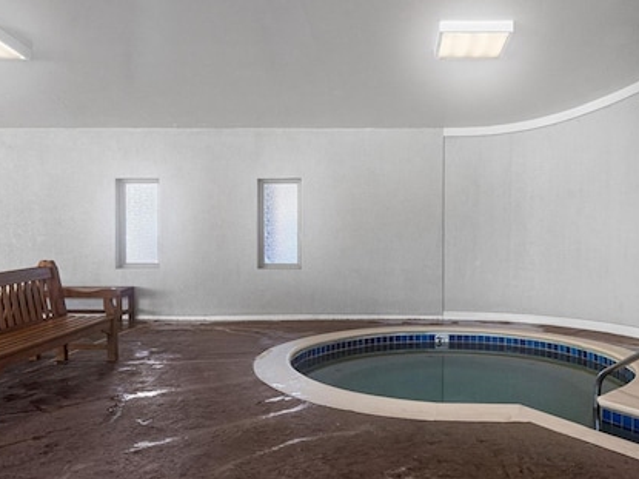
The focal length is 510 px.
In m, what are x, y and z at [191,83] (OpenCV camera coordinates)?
(-1.35, -1.68, 5.68)

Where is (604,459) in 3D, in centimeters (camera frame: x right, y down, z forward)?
(134, 104, 226)

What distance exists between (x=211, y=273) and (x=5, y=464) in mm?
4285

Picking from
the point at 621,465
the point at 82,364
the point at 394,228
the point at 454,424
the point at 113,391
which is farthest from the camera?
the point at 394,228

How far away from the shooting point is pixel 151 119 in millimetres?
6614

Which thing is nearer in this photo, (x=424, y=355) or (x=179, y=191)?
(x=424, y=355)

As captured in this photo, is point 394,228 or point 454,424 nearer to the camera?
point 454,424

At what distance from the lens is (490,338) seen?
557 cm

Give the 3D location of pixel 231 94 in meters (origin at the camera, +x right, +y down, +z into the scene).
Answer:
(-0.96, -1.62, 5.85)

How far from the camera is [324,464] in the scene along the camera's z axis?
7.81ft

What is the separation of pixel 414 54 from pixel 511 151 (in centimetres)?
223

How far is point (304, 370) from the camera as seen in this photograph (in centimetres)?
488

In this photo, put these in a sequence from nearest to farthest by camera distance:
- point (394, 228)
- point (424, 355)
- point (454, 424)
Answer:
point (454, 424) < point (424, 355) < point (394, 228)

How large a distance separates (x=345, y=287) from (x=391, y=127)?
2.15m

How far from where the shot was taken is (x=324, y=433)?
275 cm

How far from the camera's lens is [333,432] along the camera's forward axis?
2.76 meters

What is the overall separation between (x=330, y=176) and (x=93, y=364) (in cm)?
348

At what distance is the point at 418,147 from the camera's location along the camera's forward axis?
6.49 metres

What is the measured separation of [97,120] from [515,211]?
540cm

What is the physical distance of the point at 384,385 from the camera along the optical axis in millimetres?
4457

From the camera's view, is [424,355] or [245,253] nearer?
[424,355]

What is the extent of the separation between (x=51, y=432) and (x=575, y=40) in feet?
15.7

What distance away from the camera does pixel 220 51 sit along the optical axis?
5.00 m
